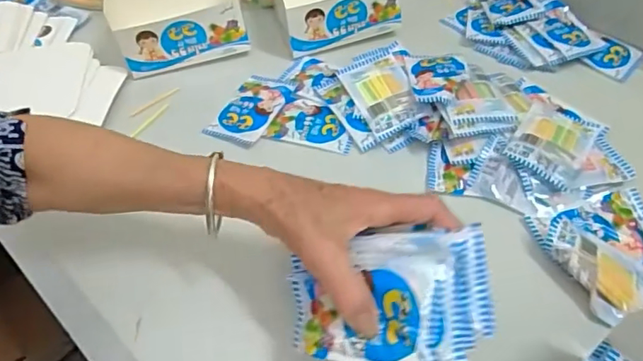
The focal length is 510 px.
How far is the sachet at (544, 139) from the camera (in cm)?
48.2
